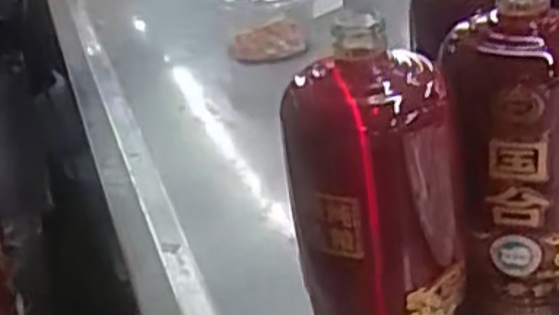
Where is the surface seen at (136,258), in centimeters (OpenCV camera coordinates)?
(-9.5, 6.8, 58.8)

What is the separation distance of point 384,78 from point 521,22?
92 mm

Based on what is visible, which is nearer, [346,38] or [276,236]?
[346,38]

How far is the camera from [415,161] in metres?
0.415

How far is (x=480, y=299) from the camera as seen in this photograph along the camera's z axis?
0.472 meters

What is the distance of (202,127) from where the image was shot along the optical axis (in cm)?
168.2

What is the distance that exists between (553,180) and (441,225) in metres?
0.063

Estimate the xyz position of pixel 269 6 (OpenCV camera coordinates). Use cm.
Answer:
(-1.1, -15.9, 91.8)

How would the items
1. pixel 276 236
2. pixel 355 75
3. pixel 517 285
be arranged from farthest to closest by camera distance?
pixel 276 236
pixel 517 285
pixel 355 75

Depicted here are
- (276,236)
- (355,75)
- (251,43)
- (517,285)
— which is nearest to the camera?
(355,75)

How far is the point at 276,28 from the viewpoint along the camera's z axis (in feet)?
3.139

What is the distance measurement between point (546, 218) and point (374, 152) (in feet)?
0.345

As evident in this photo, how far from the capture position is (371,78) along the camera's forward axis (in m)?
0.395

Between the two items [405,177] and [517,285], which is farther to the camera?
[517,285]

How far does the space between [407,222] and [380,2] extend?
0.721 metres

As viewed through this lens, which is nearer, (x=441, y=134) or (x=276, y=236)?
(x=441, y=134)

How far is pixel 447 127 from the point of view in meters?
0.422

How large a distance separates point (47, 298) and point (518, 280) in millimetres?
585

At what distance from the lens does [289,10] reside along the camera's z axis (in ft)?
3.108

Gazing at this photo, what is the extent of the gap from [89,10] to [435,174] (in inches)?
40.40

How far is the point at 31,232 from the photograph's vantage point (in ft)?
3.205

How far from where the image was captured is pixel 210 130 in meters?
1.692

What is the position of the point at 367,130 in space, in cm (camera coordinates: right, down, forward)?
(4.0, -1.2, 39.5)
